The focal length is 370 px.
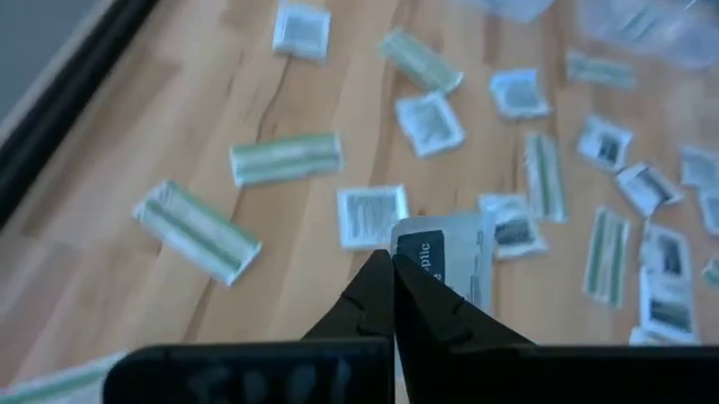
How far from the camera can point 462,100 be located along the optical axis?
1.173ft

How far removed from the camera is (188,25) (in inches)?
12.95

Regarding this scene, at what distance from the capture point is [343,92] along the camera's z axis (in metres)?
0.333

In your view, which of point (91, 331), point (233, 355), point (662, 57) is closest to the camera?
point (233, 355)

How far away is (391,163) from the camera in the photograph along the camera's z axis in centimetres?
31.3

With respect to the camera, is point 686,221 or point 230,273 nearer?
point 230,273

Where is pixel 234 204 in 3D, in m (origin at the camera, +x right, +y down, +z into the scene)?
(-0.096, 0.000, 0.272)

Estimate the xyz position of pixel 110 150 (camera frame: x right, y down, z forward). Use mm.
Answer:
(-188, -41, 269)

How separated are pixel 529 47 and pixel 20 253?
19.41 inches

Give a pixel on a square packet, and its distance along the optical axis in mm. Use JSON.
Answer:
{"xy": [447, 256], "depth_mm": 123}

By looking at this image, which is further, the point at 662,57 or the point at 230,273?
the point at 662,57

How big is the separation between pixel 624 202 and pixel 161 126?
419mm

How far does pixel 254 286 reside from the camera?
9.91 inches

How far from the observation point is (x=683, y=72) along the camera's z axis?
0.448 metres

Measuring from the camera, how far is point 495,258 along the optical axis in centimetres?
29.6

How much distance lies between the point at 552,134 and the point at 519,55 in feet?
0.339

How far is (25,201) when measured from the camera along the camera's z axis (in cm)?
24.4

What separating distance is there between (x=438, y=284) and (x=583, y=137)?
0.365m
